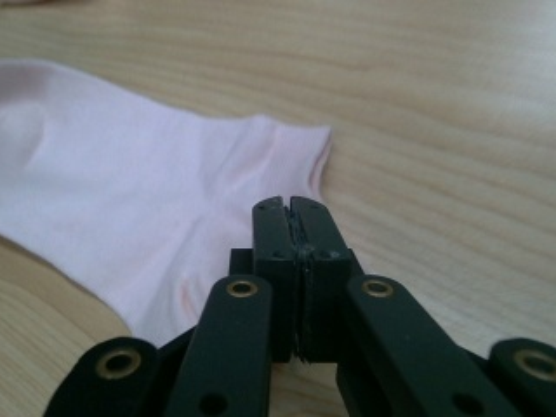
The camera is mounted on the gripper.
How far away does the spot at pixel (362, 350) sit from the point where this was shot in meters? Just the number.
0.064
camera to the spot at pixel (515, 52) distance pls
Report lengths in meters. Just the number.
0.148
Guess how far the spot at pixel (409, 79) is from the lens. Report lengths in meters. Just the number.
0.150
Nearer to camera: the spot at pixel (150, 75), or the spot at pixel (231, 178)?
spot at pixel (231, 178)
